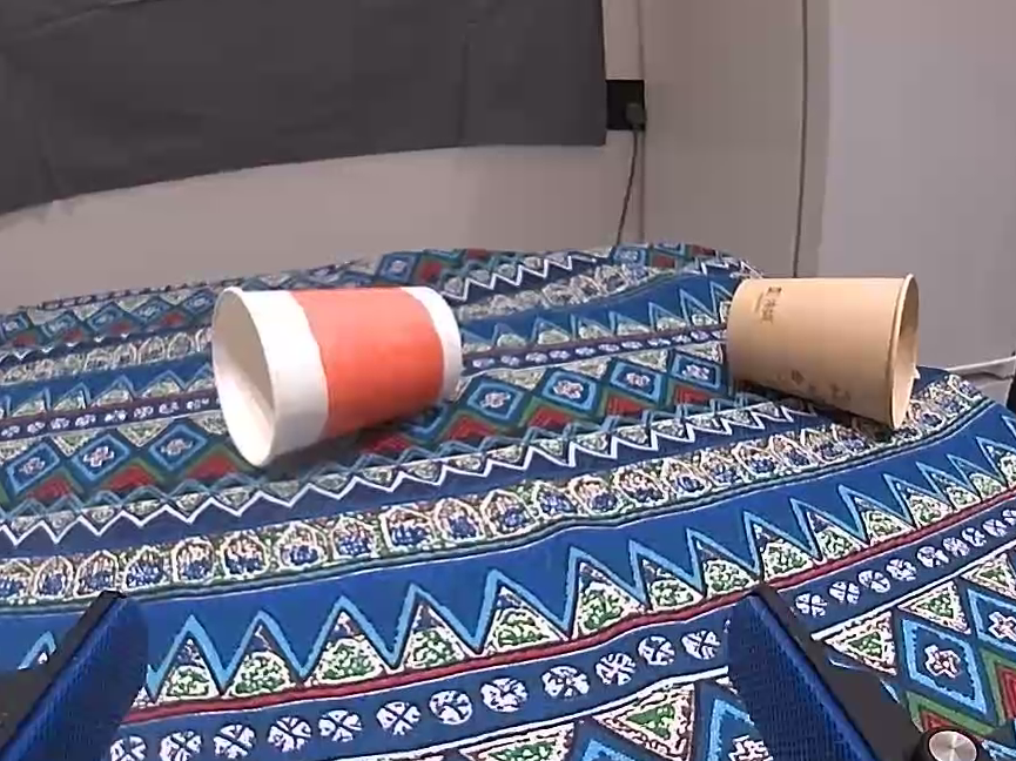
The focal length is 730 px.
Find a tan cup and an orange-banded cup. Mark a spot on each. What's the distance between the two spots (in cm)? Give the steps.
Tan cup: pixel (831, 341), depth ≈ 28.3 cm
Orange-banded cup: pixel (309, 368), depth ≈ 26.5 cm
Gap across the image ≈ 22.1 cm
Depth gap = 28.3 - 26.5 = 1.8 cm
Distance = sqrt(gap across the image^2 + depth gap^2) = sqrt(22.1^2 + 1.8^2) = 22.2 cm
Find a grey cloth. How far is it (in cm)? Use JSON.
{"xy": [184, 1], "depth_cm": 96.6}
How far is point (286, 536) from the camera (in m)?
0.250
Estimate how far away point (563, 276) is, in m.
0.471
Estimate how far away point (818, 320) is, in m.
0.288
